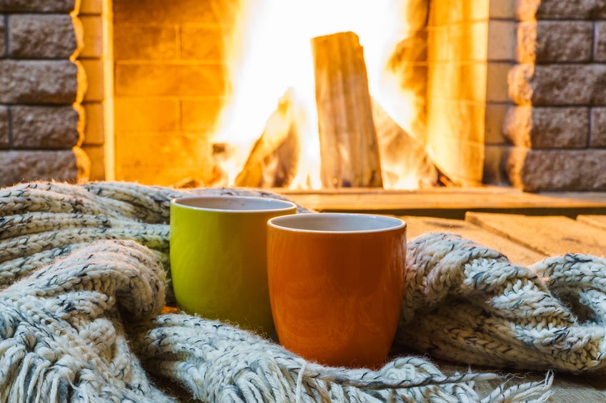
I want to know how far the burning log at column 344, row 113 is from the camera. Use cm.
Somewhere near 215.4 centimetres.
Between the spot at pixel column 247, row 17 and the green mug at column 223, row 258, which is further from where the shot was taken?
The spot at pixel column 247, row 17 is the farther one.
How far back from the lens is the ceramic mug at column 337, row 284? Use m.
I'd estimate 0.674 metres.
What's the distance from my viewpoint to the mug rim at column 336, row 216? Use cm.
About 74.1 centimetres.
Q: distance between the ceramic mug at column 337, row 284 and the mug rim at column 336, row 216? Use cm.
Best guess: 7.9 centimetres.
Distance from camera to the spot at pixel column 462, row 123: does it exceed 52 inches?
Yes.
